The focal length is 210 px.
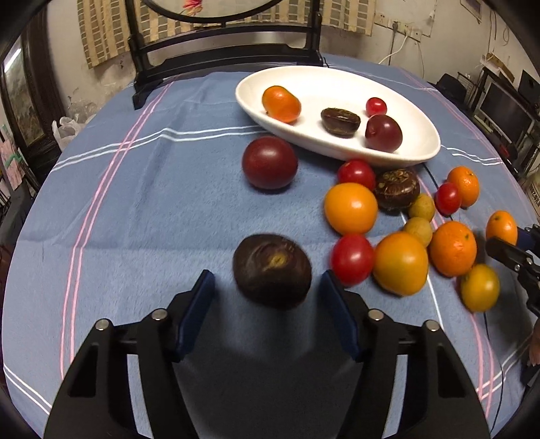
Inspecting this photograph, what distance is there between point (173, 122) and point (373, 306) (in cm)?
28.0

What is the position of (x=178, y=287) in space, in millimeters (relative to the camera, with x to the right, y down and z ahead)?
(-56, 41, 118)

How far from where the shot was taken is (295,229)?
0.469ft

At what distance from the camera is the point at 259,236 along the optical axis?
0.119 metres

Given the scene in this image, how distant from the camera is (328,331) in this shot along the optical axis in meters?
0.104

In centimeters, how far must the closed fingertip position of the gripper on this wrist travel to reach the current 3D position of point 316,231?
4.6

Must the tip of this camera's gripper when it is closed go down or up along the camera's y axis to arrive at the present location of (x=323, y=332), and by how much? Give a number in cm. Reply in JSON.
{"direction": "down", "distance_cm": 2.9}

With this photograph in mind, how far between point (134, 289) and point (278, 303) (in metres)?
0.098

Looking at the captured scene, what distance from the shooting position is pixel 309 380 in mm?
89

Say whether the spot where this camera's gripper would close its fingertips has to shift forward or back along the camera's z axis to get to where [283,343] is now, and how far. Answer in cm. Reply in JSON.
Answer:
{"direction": "back", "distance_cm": 2.9}

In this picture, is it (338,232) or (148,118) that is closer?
(338,232)

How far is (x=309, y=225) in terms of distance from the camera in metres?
0.145

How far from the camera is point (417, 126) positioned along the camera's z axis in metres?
0.206

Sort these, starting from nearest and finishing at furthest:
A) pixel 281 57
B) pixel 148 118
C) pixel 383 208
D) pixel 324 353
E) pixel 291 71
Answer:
pixel 324 353, pixel 383 208, pixel 148 118, pixel 291 71, pixel 281 57

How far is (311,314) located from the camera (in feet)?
0.362

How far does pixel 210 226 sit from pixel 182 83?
344 mm

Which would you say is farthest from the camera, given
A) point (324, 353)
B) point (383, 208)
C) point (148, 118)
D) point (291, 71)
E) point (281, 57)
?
point (281, 57)

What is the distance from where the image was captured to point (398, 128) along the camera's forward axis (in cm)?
15.4

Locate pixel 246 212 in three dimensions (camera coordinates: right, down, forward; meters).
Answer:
(-0.015, -0.007, 0.150)

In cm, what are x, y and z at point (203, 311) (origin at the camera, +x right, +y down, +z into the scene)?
(-3.2, 4.5, 9.5)

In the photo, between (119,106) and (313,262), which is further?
(119,106)

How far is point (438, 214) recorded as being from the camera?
5.93 inches

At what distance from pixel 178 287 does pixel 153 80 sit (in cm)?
41.8

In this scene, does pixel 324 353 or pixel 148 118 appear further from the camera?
pixel 148 118

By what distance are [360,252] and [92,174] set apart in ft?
0.922

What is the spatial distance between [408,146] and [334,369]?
0.784 feet

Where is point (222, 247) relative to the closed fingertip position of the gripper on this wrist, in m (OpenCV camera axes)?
(-0.029, -0.018, 0.004)
